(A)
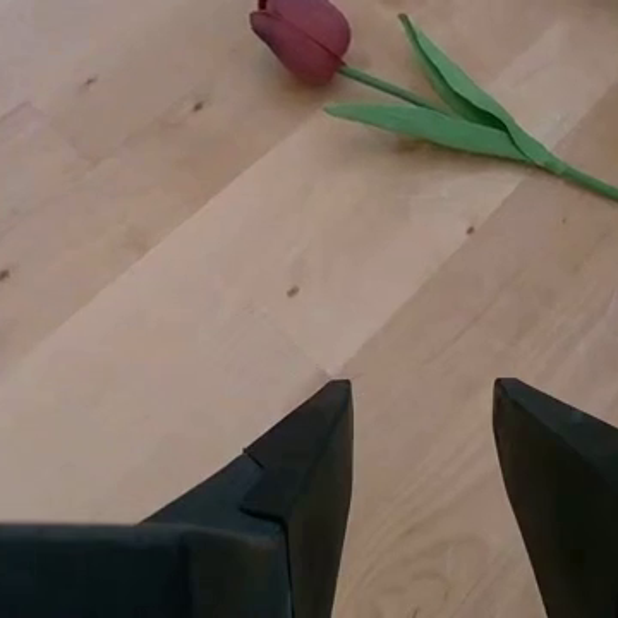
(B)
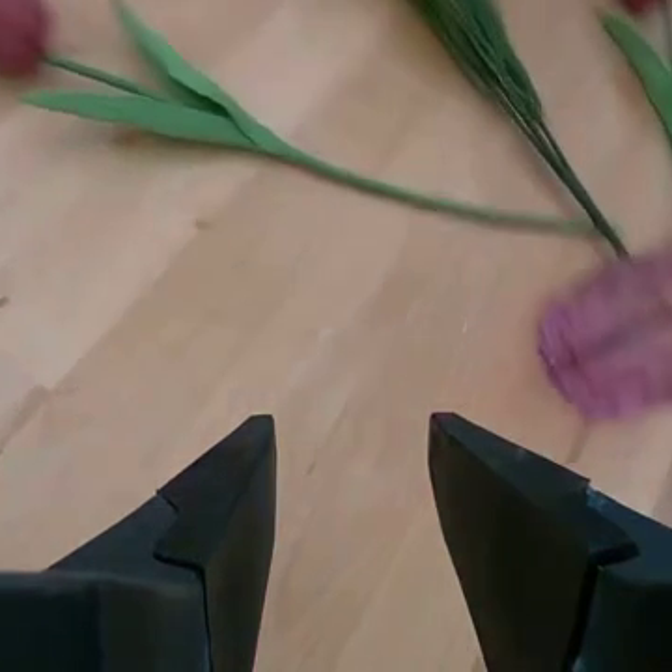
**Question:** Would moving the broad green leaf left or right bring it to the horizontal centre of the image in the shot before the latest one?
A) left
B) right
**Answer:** A

